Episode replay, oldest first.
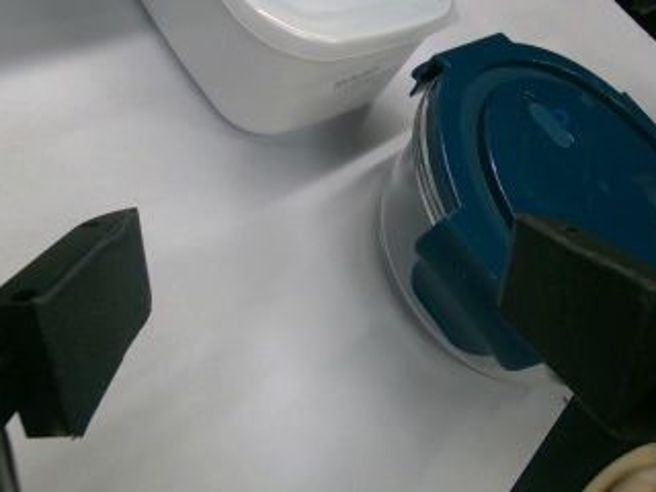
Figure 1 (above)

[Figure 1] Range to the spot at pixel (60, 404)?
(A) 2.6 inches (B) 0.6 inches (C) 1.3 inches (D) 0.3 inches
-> A
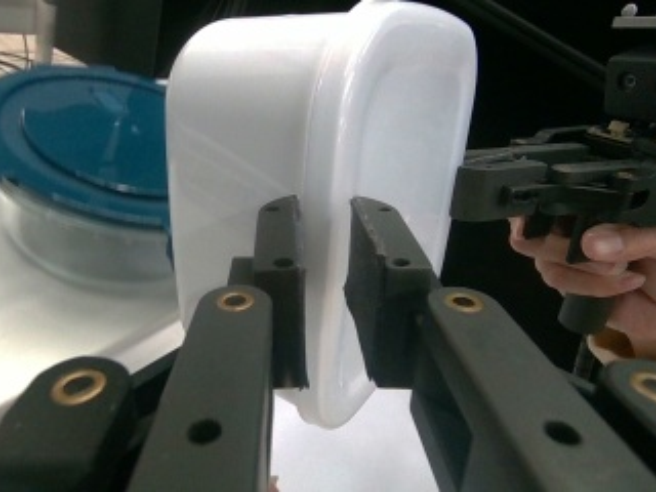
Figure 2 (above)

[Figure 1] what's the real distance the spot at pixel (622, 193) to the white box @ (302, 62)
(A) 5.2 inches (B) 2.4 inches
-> A
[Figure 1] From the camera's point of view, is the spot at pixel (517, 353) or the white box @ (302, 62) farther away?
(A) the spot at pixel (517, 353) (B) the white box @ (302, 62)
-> B
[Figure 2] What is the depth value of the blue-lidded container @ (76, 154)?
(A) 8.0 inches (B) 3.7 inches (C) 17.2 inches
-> A
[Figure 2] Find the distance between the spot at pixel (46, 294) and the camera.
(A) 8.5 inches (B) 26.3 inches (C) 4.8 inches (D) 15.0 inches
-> A
